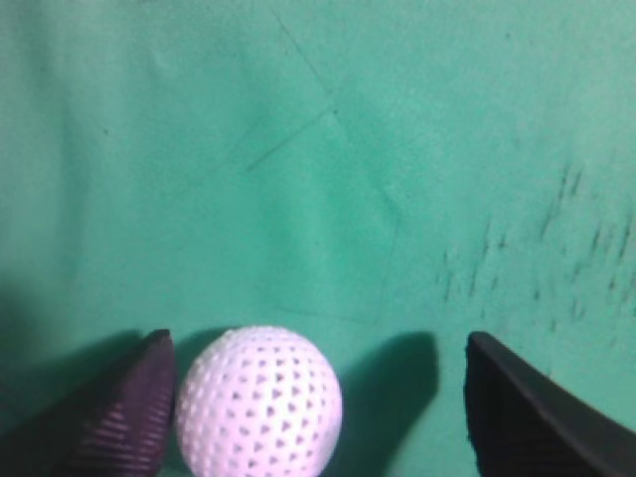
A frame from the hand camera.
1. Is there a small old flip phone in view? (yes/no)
no
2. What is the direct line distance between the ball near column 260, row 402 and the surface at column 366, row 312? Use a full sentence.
Between the ball near column 260, row 402 and the surface at column 366, row 312, the distance is 4.6 centimetres.
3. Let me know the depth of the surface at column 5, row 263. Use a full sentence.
From the viewpoint of this photo, the surface at column 5, row 263 is 14.7 centimetres away.
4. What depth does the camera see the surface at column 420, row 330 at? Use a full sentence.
The depth at the surface at column 420, row 330 is 14.4 centimetres.
